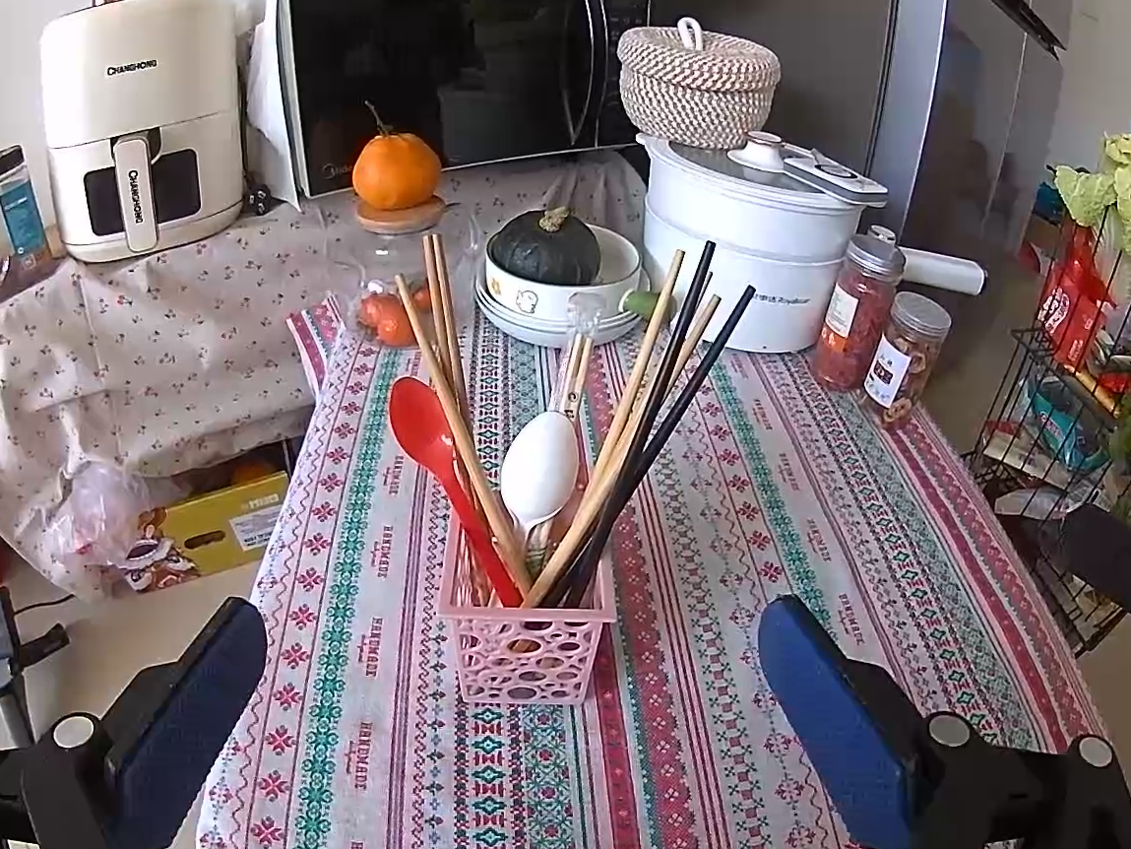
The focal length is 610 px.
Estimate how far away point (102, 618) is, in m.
0.662
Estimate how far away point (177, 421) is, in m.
0.637
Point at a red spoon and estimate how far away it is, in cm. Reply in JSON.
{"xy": [419, 425], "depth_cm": 28.2}
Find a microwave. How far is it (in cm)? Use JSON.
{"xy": [491, 56], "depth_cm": 58.2}
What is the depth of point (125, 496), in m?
0.569
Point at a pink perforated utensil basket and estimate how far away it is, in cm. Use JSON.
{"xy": [513, 652], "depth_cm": 28.0}
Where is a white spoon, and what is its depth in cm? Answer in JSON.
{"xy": [540, 461], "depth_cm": 28.5}
